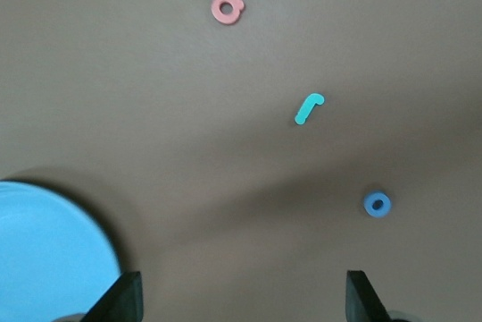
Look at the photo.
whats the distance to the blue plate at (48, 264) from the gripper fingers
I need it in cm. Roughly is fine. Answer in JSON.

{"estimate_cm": 28}

